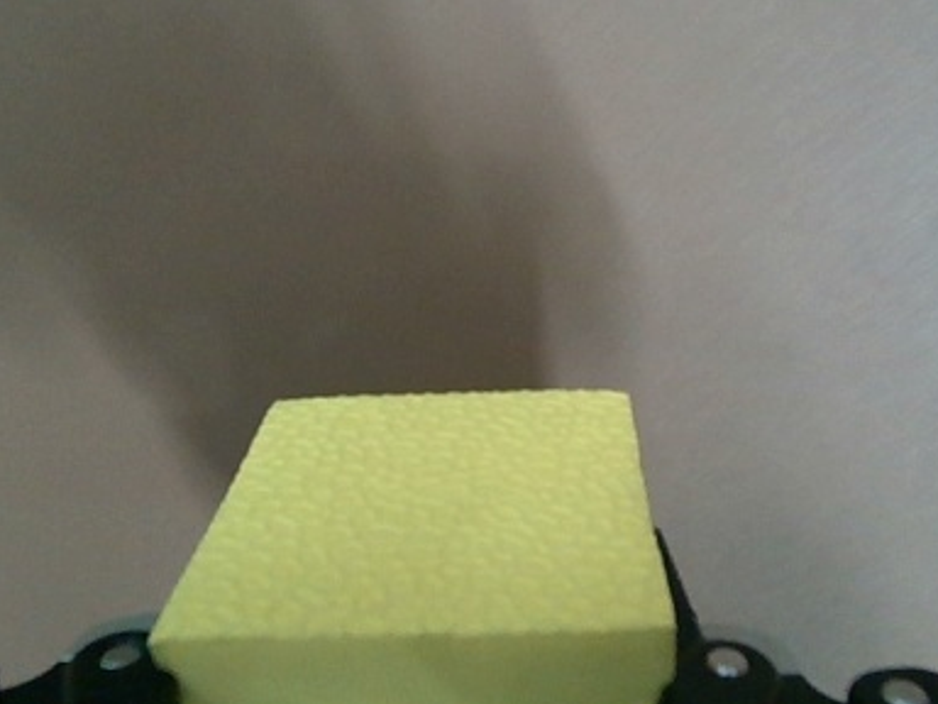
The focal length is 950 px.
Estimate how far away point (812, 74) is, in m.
0.167
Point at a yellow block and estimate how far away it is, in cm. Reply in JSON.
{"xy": [414, 624], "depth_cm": 10.1}
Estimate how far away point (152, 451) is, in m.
0.203
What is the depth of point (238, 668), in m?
0.102
